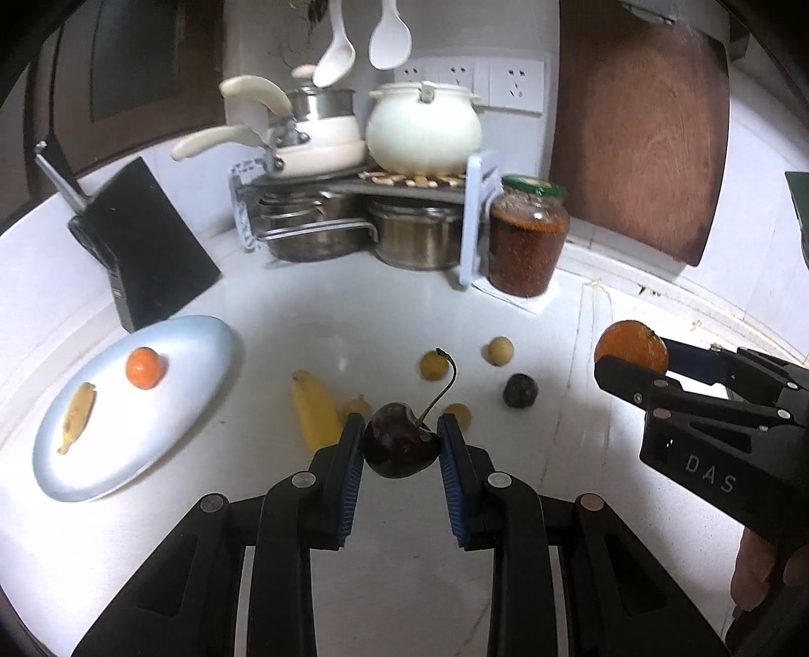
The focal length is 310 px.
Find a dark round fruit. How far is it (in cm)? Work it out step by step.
Location: (520, 389)
Edges: (515, 408), (526, 374)
Apparent span = sqrt((526 - 515)^2 + (408 - 374)^2) = 36 px
Real span: about 2.9 cm
Depth = focal length * real span / apparent span = 310 * 2.9 / 36 = 25.0 cm
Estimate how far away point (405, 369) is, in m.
0.287
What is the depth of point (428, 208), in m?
0.365
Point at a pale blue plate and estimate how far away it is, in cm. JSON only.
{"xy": [167, 435], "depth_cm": 21.0}
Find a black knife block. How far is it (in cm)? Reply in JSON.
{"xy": [141, 247], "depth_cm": 28.1}
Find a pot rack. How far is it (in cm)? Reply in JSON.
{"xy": [354, 202], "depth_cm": 42.2}
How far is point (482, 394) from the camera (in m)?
0.261
